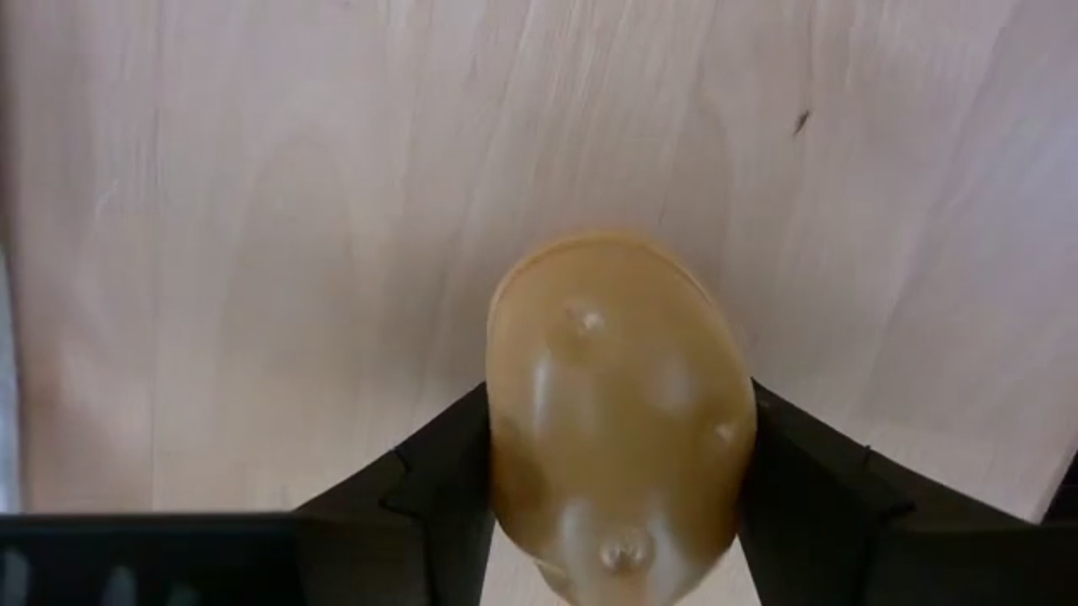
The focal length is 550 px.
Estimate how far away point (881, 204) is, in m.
0.086
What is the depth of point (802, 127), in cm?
8.3
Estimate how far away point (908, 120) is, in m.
0.082
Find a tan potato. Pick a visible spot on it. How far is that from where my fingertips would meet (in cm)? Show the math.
Where the fingertips would meet: at (594, 404), depth: about 11.0 cm
Tan potato: at (619, 388), depth: about 7.4 cm
Forward = object depth - fingertip depth = 7.4 - 11.0 = -3.6 cm
Right of the fingertips: about 0.0 cm
Down from the fingertips: about -0.8 cm
Distance = sqrt(forward^2 + right^2 + down^2) = sqrt((-3.6)^2 + 0.0^2 + (-0.8)^2) = 3.7 cm
